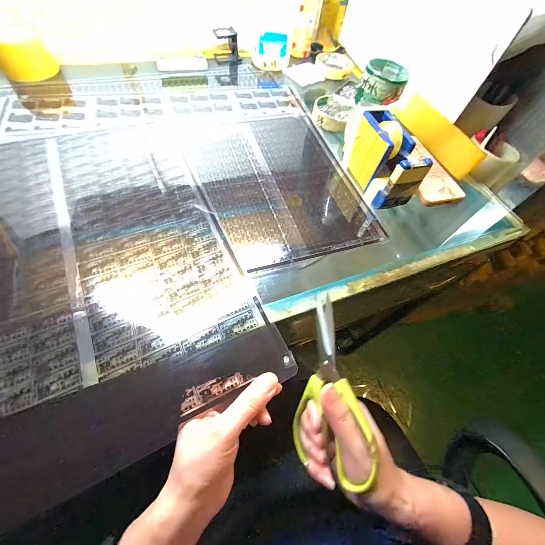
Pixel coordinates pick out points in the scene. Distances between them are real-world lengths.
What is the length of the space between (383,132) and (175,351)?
0.367 meters

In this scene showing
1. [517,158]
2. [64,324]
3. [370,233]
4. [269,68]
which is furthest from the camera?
[269,68]

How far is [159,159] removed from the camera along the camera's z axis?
1.281 ft

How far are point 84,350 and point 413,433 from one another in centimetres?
111.1

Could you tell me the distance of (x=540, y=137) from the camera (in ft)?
1.436

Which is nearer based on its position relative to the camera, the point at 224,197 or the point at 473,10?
the point at 224,197

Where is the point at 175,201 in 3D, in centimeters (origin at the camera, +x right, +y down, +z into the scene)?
(-12.9, -9.5, 35.1)

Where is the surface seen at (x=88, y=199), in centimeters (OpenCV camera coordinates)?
(-23.3, -9.2, 33.4)

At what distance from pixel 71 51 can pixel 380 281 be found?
74.7 centimetres

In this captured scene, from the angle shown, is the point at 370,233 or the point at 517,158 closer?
the point at 370,233

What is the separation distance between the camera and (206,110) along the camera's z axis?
0.471 meters

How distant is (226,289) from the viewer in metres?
0.285

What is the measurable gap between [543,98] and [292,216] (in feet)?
1.521

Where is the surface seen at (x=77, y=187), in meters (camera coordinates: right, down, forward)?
(-0.253, -0.110, 0.343)

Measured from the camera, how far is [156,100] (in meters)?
0.472

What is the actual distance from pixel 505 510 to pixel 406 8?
789 millimetres

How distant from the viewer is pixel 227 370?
240 millimetres

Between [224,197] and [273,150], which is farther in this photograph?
[273,150]

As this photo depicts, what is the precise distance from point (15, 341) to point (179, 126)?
0.372m

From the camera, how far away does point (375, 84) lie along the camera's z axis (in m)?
0.378

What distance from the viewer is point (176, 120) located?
445mm

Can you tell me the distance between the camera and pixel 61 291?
27.3 centimetres

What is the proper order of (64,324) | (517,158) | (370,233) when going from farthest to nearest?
1. (517,158)
2. (370,233)
3. (64,324)
